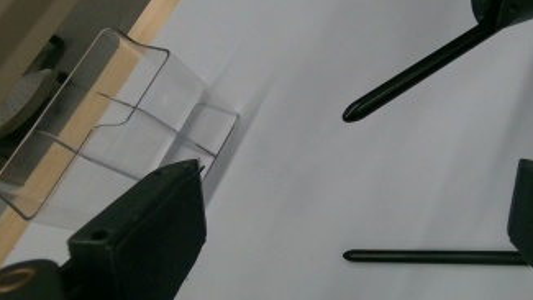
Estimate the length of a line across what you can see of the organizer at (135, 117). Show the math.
True size ≈ 12.3 cm
Opposite edges: (64, 227), (181, 65)
Size in pixels = sqrt((181 - 64)^2 + (227 - 65)^2) = 200 px
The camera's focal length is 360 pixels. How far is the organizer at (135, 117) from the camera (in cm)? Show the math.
Distance = focal length * true size / size in pixels = 360 * 12.3 / 200 = 22.1 cm
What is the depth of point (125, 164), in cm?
22.9
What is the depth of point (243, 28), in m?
0.35
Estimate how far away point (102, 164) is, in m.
0.22
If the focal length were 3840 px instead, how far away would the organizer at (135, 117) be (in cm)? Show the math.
Distance = focal length * true size / size in pixels = 3840 * 12.3 / 200 = 236.2 cm
